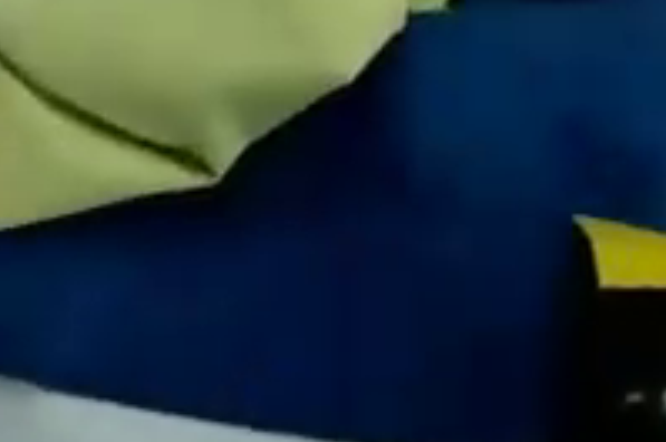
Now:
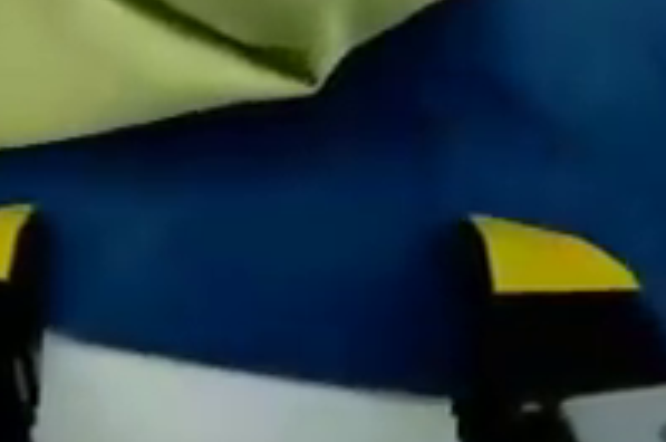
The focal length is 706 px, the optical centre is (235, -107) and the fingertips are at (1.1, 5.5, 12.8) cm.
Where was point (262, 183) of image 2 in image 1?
[188, 255]
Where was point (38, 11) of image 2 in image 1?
out of view
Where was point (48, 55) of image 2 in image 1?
[5, 155]
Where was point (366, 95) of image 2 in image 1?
[280, 176]
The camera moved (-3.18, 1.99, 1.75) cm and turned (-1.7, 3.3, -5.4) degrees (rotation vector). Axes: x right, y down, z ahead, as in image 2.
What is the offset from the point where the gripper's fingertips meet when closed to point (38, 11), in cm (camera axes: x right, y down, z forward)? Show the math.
In image 1: out of view, so can't triangulate
Depth ≈ 14.1 cm
Right of the camera ≈ -4.1 cm
Down from the camera ≈ 2.4 cm
Offset = (right, down, depth) − fingertips = (-4.1, 2.4, 14.1) − (1.1, 5.5, 12.8) = (-5.2, -3.1, 1.3) cm
Between the fingers? no
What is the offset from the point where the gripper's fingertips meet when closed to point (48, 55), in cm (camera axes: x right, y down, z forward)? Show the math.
In image 1: (5, 155)
Lens distortion: too large to triangulate
Depth ≈ 13.4 cm
Right of the camera ≈ -3.7 cm
Down from the camera ≈ 3.2 cm
Offset = (right, down, depth) − fingertips = (-3.7, 3.2, 13.4) − (1.1, 5.5, 12.8) = (-4.8, -2.3, 0.6) cm
Between the fingers? no
